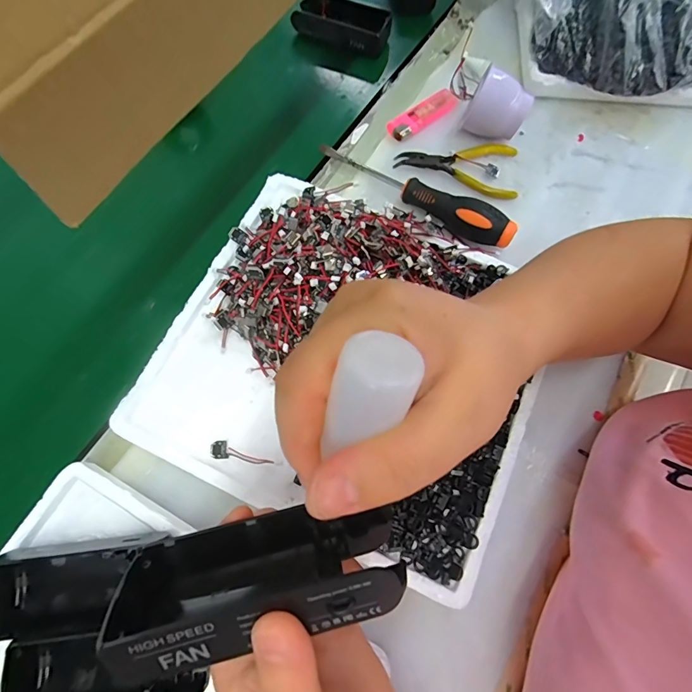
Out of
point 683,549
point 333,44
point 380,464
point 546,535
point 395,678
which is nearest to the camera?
point 380,464

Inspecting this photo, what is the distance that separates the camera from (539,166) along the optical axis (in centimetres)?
39.2

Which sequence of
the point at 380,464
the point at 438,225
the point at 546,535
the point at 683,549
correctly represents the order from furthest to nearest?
the point at 438,225 → the point at 546,535 → the point at 683,549 → the point at 380,464

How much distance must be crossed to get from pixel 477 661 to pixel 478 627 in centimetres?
2.0

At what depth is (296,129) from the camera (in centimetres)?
51.2

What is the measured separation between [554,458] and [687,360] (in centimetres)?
11.2

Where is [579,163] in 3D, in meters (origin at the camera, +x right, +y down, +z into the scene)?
(0.232, -0.181, 0.394)

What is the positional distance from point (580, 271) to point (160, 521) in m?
0.303

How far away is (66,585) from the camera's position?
0.860 ft

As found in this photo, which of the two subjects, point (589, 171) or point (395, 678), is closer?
point (395, 678)

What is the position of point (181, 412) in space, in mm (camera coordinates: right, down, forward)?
(-122, 49, 296)

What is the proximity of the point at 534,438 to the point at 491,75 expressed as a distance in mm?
311

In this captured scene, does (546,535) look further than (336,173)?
No

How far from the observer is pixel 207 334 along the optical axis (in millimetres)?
315

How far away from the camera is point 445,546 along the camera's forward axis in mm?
267

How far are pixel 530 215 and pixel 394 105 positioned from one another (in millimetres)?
182

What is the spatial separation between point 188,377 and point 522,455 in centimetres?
26.4

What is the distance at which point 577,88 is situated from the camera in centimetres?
39.8

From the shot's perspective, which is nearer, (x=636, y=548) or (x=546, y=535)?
(x=636, y=548)

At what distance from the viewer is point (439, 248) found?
334mm

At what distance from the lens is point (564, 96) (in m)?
0.410

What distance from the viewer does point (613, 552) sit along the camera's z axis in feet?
0.656

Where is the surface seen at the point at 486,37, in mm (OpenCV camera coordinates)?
(156, -342, 439)
